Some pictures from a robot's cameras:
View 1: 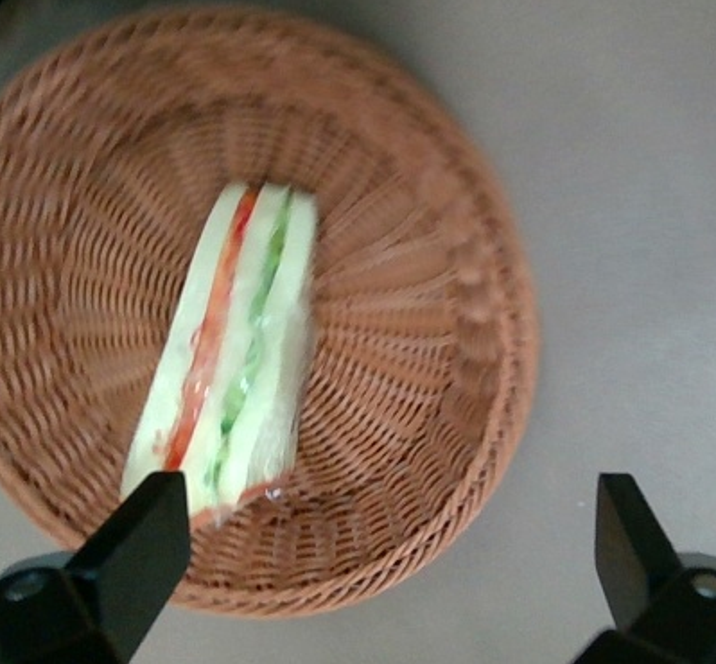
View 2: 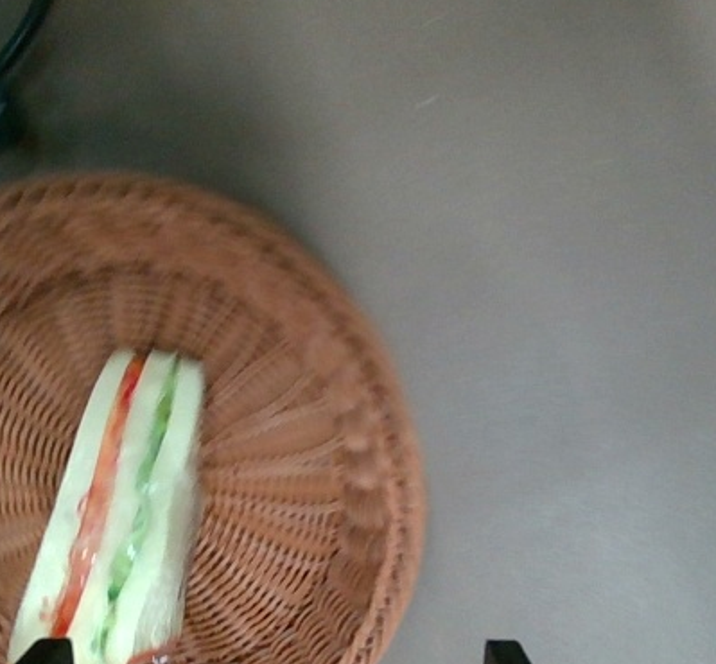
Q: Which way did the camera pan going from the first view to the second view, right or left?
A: right
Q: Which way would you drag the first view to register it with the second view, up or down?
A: down
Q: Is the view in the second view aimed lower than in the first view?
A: no
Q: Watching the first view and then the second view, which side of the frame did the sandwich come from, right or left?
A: right
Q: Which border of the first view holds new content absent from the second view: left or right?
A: left
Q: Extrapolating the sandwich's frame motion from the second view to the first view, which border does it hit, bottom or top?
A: top
